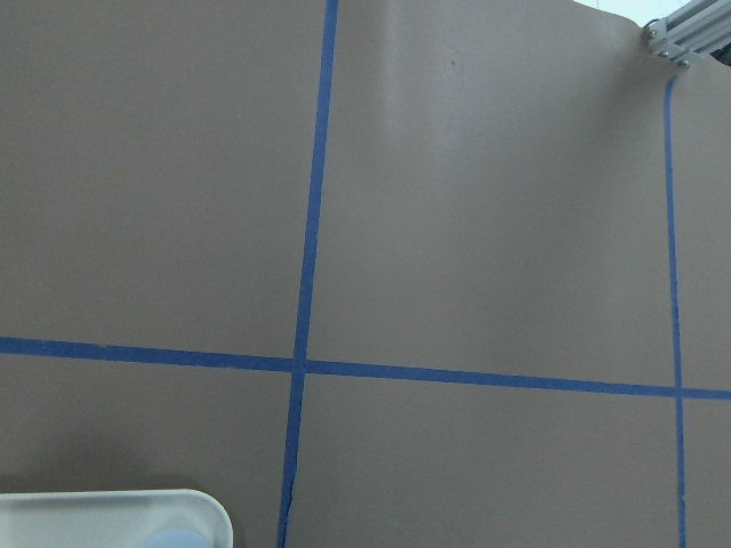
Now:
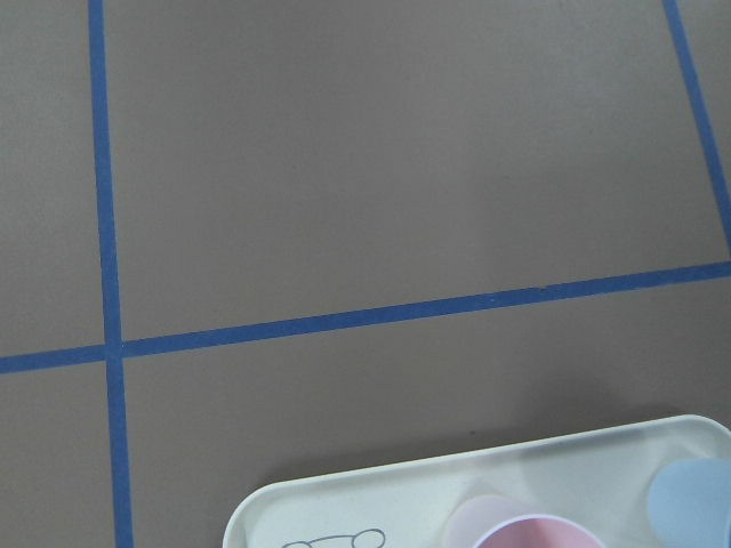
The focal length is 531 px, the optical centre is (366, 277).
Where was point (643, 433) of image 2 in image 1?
[150, 499]
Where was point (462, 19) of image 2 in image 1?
[116, 69]
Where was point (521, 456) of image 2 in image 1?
[13, 506]
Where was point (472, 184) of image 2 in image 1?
[65, 229]
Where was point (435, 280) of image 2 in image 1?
out of view
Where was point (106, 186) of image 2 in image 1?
out of view
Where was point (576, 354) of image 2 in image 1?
[113, 415]
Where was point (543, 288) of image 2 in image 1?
[102, 346]
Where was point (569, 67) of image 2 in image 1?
[207, 149]
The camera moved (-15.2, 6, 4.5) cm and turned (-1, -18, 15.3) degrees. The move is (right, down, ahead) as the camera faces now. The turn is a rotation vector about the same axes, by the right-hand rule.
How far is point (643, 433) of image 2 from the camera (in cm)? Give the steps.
Same point in image 1: (150, 499)
Lens distortion: small
Corrected for the turn = (150, 499) rotated by (1, 18, -15.3) degrees = (386, 501)
Disparity in x = 386 - 643 = -257 px
Pixels from centre = 386 - 366 = 20 px
Depth = (focal length * move right - pixels from centre * move ahead) / disparity = (531 * (-15.2) - 20 * 4.5) / (-257) = (-8071.2 - 90) / (-257) = -8161.2 / (-257) = 31.8 cm
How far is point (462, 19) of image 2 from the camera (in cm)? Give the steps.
Same point in image 1: (116, 69)
Lens distortion: small
Corrected for the turn = (116, 69) rotated by (1, 18, -15.3) degrees = (255, 126)
Disparity in x = 255 - 462 = -207 px
Pixels from centre = 255 - 366 = -111 px
Depth = (focal length * move right - pixels from centre * move ahead) / disparity = (531 * (-15.2) - (-111) * 4.5) / (-207) = (-8071.2 - (-499.5)) / (-207) = -7571.7 / (-207) = 36.6 cm
